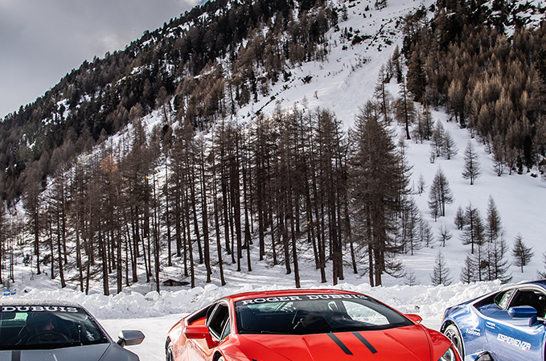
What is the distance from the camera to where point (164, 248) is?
64.3 meters

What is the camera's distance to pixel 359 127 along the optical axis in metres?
40.4

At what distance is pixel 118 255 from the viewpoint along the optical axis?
49.3m

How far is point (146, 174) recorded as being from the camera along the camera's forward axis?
5402cm

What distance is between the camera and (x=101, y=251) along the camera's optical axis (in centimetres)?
4916

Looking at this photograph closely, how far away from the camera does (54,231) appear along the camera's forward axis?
214ft

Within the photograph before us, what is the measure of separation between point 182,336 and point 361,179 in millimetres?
29930

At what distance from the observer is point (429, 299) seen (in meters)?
17.5

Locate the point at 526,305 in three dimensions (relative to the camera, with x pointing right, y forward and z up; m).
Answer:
(3.27, 6.78, -1.61)

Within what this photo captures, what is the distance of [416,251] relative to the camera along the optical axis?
57080mm

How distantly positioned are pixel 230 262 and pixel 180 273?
16.4 feet

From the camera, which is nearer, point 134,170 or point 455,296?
point 455,296

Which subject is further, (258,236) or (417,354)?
(258,236)

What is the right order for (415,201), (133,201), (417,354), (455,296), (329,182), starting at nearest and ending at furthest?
(417,354) → (455,296) → (329,182) → (133,201) → (415,201)

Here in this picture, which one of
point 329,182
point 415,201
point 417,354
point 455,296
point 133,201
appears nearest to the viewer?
point 417,354

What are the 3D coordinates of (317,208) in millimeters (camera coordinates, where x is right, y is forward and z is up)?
(3346, 41245, -2162)

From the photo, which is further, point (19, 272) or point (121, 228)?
point (19, 272)

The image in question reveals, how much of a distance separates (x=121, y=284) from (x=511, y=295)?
157 ft

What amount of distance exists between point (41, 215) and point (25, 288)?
8956mm

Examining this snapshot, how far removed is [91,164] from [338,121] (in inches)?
1610

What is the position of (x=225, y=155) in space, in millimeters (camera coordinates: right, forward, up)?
(-4520, 54978, 2276)

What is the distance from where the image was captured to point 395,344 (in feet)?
15.9

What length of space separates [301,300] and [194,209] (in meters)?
44.6
